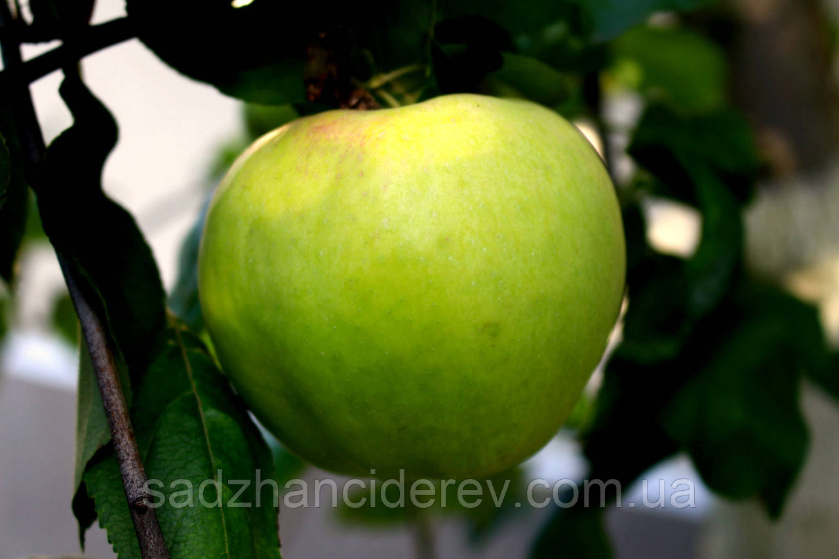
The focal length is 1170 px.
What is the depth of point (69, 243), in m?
0.231
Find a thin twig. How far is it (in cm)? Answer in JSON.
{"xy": [118, 421], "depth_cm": 21.9}
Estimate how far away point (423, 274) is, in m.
0.220
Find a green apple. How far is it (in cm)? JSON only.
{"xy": [413, 283], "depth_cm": 22.0}
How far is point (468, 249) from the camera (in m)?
0.221
